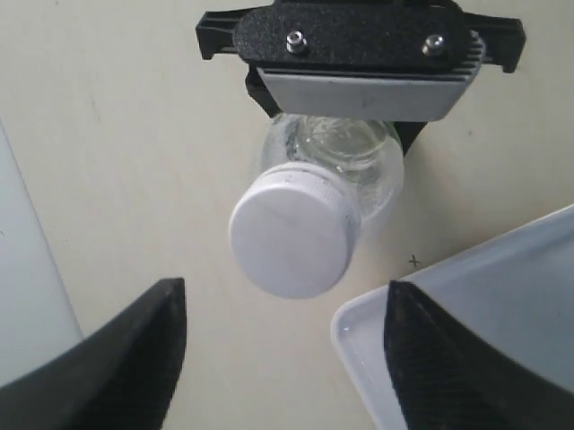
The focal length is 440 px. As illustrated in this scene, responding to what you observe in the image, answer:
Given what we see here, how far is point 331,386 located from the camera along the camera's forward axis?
1.258 feet

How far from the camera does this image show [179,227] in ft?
1.423

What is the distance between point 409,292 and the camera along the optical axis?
10.8 cm

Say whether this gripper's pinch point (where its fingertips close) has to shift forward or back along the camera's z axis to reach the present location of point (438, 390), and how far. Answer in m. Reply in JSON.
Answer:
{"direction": "back", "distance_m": 0.034}

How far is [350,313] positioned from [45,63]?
0.409m

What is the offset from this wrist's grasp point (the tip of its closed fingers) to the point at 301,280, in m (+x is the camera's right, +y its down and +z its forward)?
(0.003, -0.005, 0.016)

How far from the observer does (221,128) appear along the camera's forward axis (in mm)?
402

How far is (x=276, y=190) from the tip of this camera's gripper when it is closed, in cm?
3.5

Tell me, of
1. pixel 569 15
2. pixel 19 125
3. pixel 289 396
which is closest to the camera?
pixel 569 15

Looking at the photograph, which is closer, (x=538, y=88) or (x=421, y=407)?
(x=421, y=407)

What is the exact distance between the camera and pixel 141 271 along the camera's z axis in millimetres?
460

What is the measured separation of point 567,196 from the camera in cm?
30.3

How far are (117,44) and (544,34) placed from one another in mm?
369

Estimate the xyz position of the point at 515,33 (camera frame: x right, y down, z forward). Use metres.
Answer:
(0.101, -0.071, 0.196)

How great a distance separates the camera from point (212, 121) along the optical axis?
40.5 centimetres

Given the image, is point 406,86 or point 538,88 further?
point 538,88

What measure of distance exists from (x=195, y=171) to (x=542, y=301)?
301 mm

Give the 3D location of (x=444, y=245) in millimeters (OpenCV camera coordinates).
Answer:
(121, 39, 337)

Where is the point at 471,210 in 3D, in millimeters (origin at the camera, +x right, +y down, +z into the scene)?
(137, 11, 327)

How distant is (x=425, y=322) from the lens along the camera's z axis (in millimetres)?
93

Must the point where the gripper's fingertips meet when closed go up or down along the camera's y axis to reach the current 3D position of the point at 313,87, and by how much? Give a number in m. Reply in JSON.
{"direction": "up", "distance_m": 0.070}

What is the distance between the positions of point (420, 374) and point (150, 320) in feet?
0.190

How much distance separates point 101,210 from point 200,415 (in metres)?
0.233

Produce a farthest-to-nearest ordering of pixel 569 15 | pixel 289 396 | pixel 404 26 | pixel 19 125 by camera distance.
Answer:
pixel 19 125 > pixel 289 396 > pixel 569 15 > pixel 404 26

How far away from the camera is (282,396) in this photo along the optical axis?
1.329 feet

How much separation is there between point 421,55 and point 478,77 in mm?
204

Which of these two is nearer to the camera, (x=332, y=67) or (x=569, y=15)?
(x=332, y=67)
